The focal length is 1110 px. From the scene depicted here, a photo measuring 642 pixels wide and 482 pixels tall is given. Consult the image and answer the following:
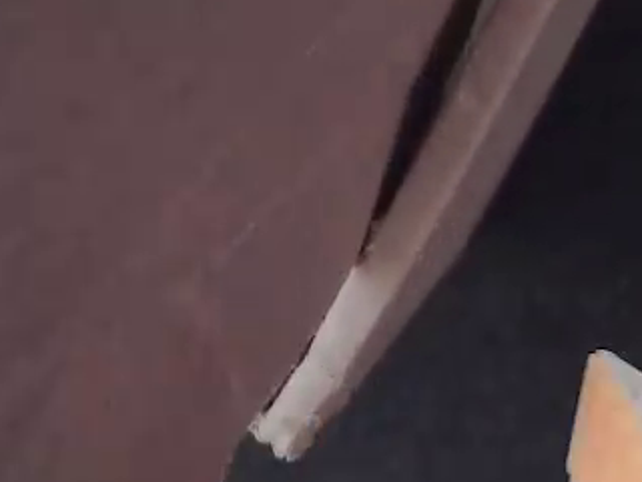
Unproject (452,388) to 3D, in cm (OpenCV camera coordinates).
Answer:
(2.8, 3.2, 23.4)

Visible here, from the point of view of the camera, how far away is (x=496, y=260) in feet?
0.73

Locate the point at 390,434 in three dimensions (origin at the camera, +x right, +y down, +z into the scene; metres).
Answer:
(0.016, 0.043, 0.243)

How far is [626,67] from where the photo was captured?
20.1cm

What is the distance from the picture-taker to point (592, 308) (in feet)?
0.71

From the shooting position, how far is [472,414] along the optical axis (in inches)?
9.20

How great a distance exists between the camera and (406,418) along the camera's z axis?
0.787ft

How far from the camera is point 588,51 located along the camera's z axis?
20.3 cm

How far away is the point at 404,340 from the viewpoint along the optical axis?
0.23 meters

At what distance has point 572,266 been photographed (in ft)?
0.71

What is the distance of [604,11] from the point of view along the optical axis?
19.9cm
